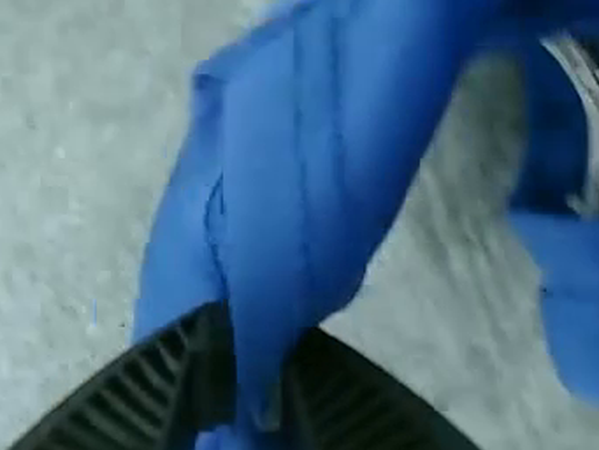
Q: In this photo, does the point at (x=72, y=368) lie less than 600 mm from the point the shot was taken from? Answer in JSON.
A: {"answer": true}
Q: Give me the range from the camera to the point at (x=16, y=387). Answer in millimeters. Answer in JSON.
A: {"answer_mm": 317}
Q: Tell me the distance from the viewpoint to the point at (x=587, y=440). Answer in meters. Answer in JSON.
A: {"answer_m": 0.202}
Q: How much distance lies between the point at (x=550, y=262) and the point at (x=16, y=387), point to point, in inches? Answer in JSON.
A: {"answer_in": 8.7}
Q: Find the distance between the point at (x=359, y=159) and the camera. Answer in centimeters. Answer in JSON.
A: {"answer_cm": 11.6}
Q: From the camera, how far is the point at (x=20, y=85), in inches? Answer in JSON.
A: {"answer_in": 12.7}
